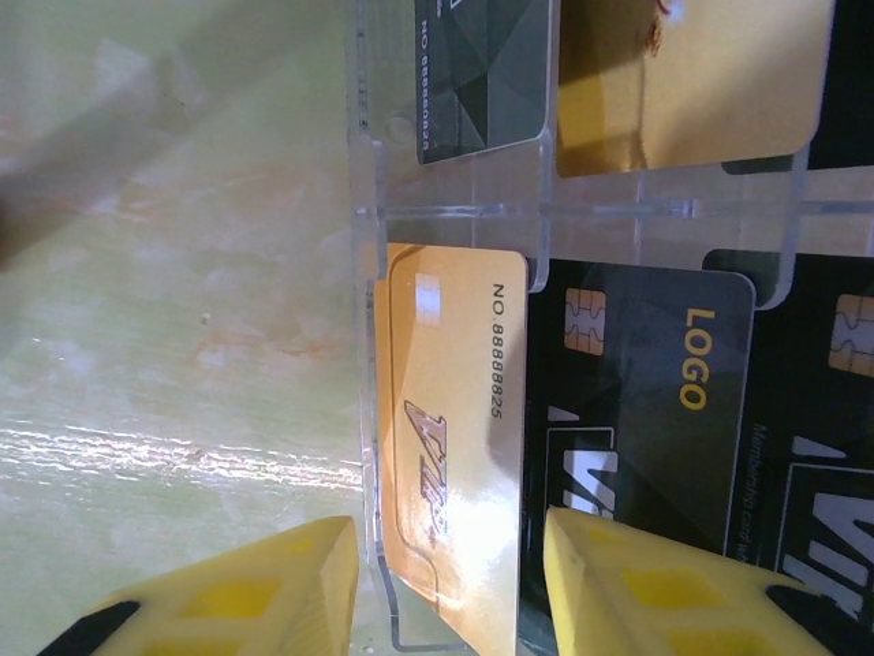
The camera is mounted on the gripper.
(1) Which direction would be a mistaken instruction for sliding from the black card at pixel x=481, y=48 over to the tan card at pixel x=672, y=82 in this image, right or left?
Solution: left
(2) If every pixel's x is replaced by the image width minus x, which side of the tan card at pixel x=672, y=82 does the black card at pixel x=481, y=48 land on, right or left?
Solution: right
